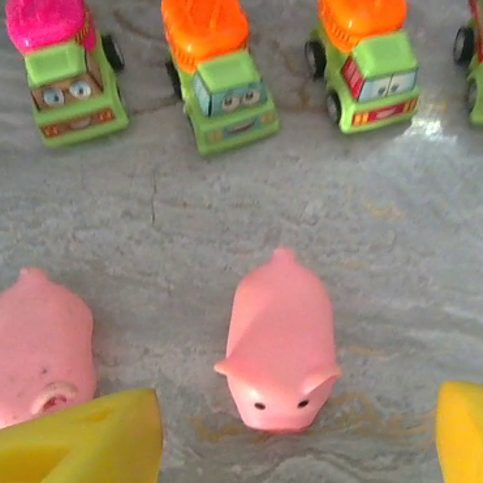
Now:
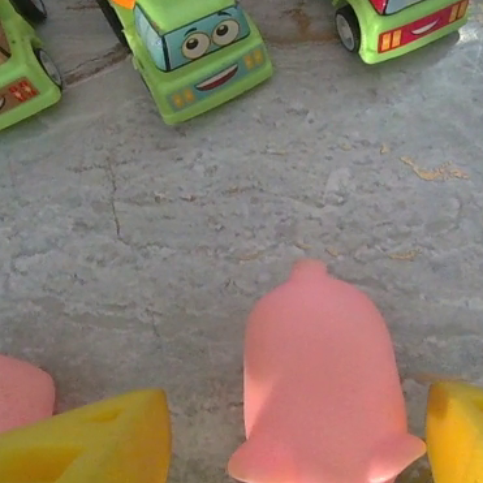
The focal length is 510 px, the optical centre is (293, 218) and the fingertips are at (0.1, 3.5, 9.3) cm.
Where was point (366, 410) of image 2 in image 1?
[307, 345]
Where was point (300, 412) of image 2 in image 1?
[265, 340]
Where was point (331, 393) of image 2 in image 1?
[287, 332]
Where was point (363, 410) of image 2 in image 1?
[306, 345]
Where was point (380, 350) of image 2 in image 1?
[324, 313]
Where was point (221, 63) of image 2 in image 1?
[245, 117]
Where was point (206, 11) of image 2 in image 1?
[240, 82]
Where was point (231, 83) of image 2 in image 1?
[249, 132]
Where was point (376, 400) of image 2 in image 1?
[316, 342]
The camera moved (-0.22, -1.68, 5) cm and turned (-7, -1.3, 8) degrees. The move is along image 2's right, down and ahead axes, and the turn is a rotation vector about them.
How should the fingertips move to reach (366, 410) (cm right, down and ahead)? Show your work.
Same point in image 1: (307, 345)
Lens distortion: small
Without the rotation = (307, 345) rotated by (7, 1.3, -8) degrees = (331, 277)
Shift in y = 277 - 410 = -133 px
Pixels from centre = 277 - 218 = 59 px
Depth = (focal length * move down - pixels from centre * move ahead) / shift = (510 * (-1.68) - 59 * 5) / (-133) = (-856.8 - 295) / (-133) = -1151.8 / (-133) = 8.7 cm
Right of the camera = (x - centre x) * depth / focal length = (366 - 293) * 8.7 / 510 = 1.2 cm
Down from the camera = (y - centre y) * depth / focal length = (410 - 218) * 8.7 / 510 = 3.3 cm
From the fingertips = (right, down, depth) - fingertips = (1.2, 3.3, 8.7) - (0.1, 3.5, 9.3) = (1.1, -0.2, -0.6) cm
If I closed now, would that point be between the fingertips? yes
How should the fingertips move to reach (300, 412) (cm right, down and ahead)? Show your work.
Same point in image 1: (265, 340)
Lens distortion: small
Without the rotation = (265, 340) rotated by (7, 1.3, -8) degrees = (290, 278)
Shift in y = 278 - 412 = -134 px
Pixels from centre = 278 - 218 = 60 px
Depth = (focal length * move down - pixels from centre * move ahead) / shift = (510 * (-1.68) - 60 * 5) / (-134) = (-856.8 - 300) / (-134) = -1156.8 / (-134) = 8.6 cm
Right of the camera = (x - centre x) * depth / focal length = (300 - 293) * 8.6 / 510 = 0.1 cm
Down from the camera = (y - centre y) * depth / focal length = (412 - 218) * 8.6 / 510 = 3.3 cm
From the fingertips = (right, down, depth) - fingertips = (0.1, 3.3, 8.6) - (0.1, 3.5, 9.3) = (0.0, -0.2, -0.7) cm
If I closed now, would that point be between the fingertips? yes
